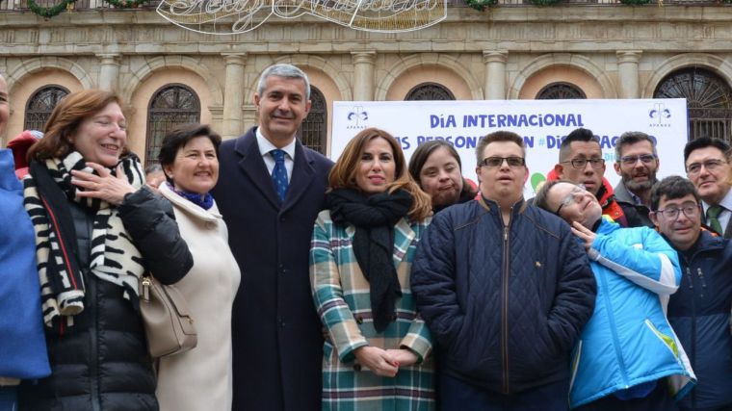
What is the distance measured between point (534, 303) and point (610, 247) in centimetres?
65

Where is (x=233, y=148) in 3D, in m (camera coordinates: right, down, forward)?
(-0.86, -0.37, 4.25)

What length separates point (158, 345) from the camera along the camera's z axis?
2996 mm

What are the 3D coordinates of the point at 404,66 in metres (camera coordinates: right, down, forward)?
(1.04, -3.81, 17.92)

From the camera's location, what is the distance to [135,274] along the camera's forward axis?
2.90 meters

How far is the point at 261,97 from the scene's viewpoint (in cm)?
411

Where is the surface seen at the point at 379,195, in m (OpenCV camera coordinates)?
(0.07, -0.06, 3.74)

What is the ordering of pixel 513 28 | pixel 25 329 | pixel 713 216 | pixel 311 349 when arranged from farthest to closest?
pixel 513 28 > pixel 713 216 > pixel 311 349 > pixel 25 329

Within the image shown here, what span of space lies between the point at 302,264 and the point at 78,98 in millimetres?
1552

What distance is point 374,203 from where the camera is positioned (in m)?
3.73

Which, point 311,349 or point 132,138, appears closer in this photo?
point 311,349

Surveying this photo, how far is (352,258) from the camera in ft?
12.2

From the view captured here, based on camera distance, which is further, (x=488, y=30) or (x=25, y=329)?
(x=488, y=30)

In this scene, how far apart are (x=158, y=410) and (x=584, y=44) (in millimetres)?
16785

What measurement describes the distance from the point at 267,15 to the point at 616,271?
1570 centimetres

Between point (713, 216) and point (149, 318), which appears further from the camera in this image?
point (713, 216)

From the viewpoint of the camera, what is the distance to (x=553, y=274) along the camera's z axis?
351cm

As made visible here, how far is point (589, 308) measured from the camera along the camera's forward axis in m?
3.49

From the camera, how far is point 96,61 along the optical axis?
1897 cm

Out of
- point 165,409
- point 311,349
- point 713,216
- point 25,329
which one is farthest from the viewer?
point 713,216

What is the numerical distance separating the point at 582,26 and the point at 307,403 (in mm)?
16064

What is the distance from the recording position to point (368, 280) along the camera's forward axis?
3.66m

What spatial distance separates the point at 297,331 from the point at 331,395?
44 cm
